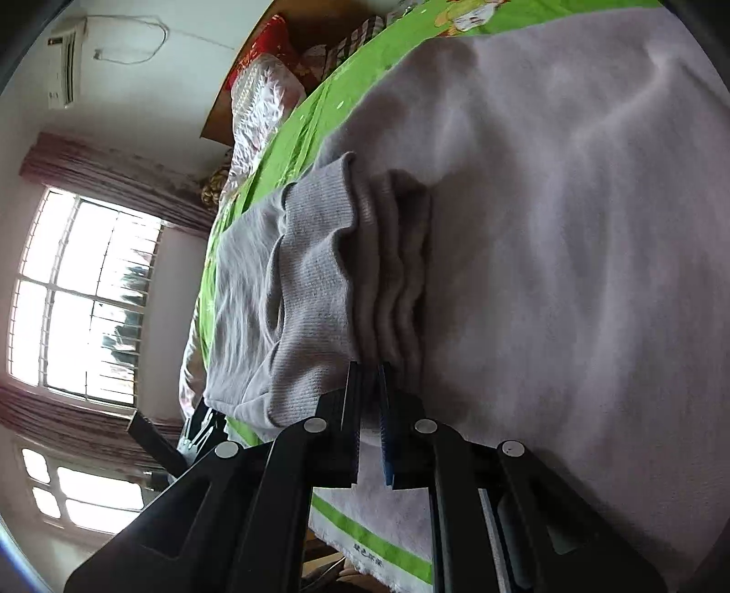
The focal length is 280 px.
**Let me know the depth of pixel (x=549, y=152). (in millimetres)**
Approximately 99 millimetres.

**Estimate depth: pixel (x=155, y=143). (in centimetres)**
I'd say 158.7 centimetres.

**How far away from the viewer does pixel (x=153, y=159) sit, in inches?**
It's about 68.1 inches away.

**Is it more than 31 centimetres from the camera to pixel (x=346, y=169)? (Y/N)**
N

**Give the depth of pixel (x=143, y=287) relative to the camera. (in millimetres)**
Depth: 1846 millimetres.

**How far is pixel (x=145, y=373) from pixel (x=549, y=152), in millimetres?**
My estimate is 2592 millimetres.

